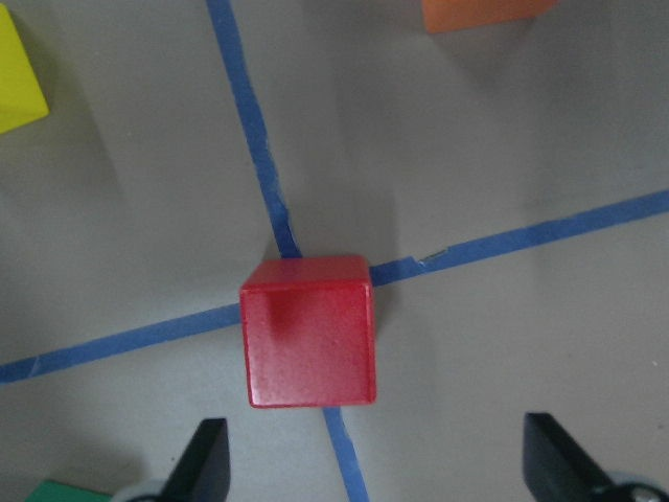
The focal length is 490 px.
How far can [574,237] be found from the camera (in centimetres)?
21.9

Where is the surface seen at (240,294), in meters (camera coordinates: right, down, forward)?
(-0.035, 0.015, 0.179)

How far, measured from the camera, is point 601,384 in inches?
9.14

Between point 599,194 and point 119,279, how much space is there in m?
0.224

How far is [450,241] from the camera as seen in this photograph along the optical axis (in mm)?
222

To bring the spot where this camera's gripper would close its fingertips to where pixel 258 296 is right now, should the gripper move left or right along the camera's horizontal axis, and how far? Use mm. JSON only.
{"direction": "left", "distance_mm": 40}

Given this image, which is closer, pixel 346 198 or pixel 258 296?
pixel 258 296

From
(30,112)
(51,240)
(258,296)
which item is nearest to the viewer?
(258,296)

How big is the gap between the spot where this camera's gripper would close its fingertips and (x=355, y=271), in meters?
0.059

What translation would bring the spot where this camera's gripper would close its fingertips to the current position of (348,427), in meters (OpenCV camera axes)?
(-0.006, 0.029, 0.079)

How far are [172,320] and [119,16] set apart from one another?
0.450 feet

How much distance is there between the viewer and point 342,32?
0.678 feet

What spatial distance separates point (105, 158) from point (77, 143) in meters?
0.013

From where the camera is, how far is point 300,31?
207 millimetres

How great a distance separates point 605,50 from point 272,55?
0.465ft

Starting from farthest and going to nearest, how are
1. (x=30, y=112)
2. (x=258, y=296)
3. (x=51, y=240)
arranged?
(x=51, y=240) > (x=30, y=112) > (x=258, y=296)

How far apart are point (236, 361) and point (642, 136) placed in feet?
0.692

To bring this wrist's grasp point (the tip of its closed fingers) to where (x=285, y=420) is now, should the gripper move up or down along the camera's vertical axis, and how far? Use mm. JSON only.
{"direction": "down", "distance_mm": 26}

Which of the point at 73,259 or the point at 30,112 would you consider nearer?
the point at 30,112

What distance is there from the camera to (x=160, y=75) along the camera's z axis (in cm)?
21.2

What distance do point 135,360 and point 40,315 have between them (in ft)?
0.165

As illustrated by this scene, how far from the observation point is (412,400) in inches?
9.29

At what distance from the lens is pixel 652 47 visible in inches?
8.02

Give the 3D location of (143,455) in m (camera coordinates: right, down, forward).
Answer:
(-0.098, 0.103, 0.246)

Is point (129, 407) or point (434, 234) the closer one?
point (434, 234)

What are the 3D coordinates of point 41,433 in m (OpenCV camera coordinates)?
(-0.150, 0.092, 0.246)

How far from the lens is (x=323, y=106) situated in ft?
0.697
